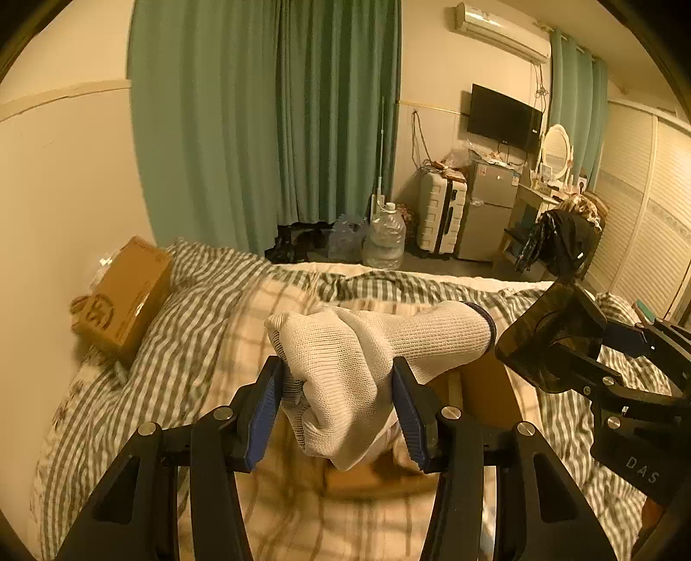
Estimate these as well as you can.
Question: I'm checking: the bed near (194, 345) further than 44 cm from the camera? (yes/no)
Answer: No

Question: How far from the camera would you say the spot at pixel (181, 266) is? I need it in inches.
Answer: 20.7 in

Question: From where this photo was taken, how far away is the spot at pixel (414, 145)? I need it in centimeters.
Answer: 180.6 cm

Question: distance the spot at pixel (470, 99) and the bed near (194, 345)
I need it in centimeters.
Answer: 230.4 cm

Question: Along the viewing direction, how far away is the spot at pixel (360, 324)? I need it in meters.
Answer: 0.119 m

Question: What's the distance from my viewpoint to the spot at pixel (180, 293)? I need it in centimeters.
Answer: 44.5 cm

